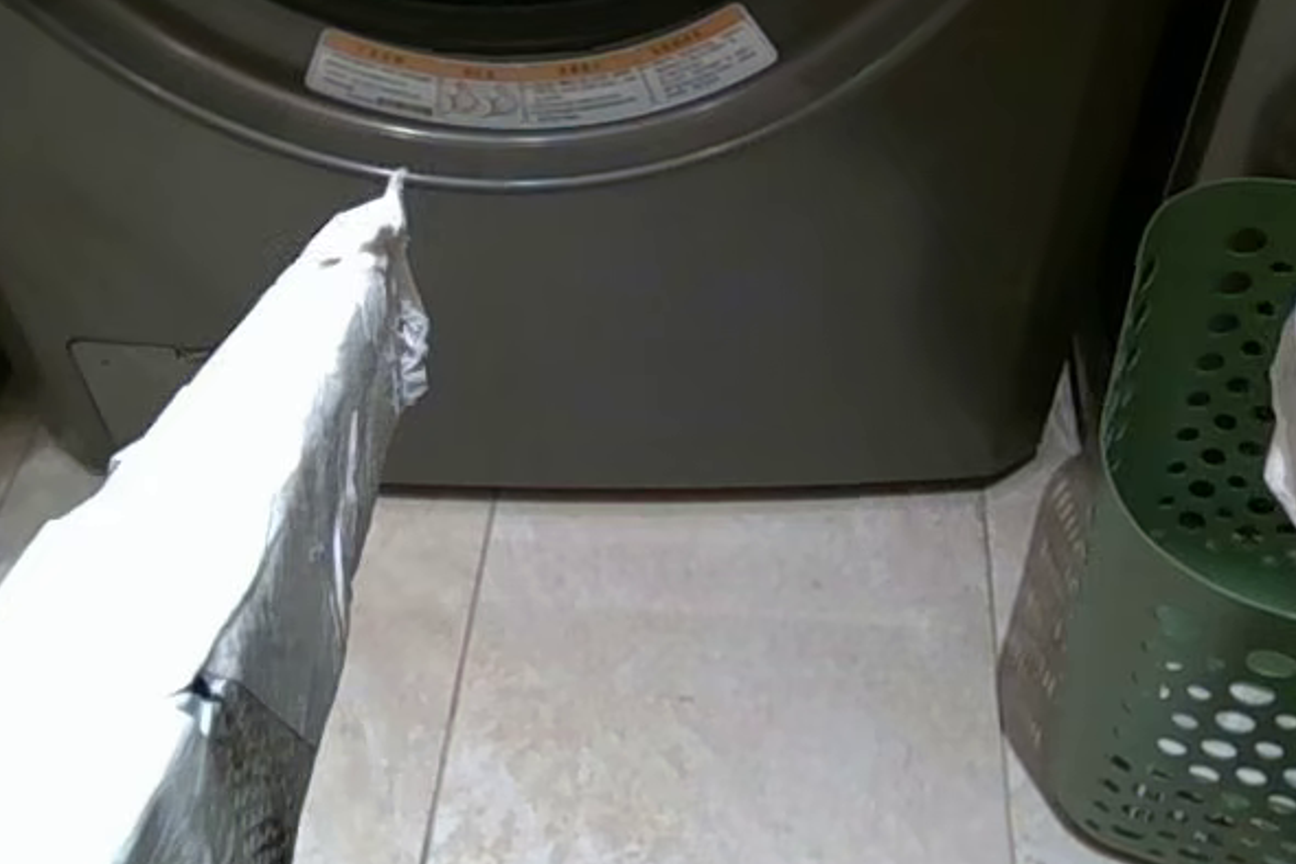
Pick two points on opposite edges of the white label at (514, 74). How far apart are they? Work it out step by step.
True span ≈ 24.3 cm
Edge pixels: (312, 88), (774, 58)
Apparent span = √((774 − 312)² + (88 − 58)²) = 463 px
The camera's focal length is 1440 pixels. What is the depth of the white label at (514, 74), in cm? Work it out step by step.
Distance = focal length × true span / apparent span = 1440 × 24.3 / 463 = 75.6 cm
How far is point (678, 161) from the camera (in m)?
0.76
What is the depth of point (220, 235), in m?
0.80
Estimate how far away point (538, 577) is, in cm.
95.5
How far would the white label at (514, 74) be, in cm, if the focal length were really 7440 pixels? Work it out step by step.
Distance = focal length × true span / apparent span = 7440 × 24.3 / 463 = 390.5 cm
